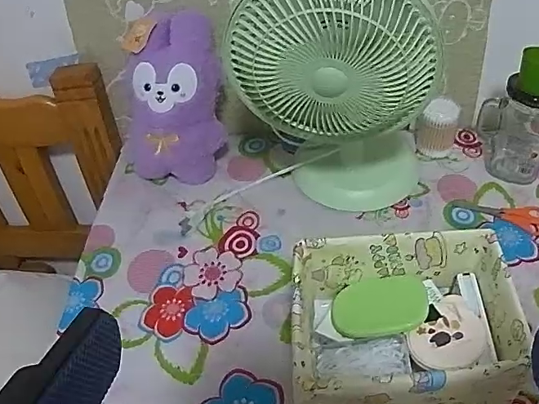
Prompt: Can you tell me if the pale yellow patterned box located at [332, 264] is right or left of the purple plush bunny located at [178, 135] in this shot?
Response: Right

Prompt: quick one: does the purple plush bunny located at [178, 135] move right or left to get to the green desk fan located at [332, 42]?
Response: Right

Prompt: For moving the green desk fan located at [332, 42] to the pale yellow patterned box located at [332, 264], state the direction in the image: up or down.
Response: Down

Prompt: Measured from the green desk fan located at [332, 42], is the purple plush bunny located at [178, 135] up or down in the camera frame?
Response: Down

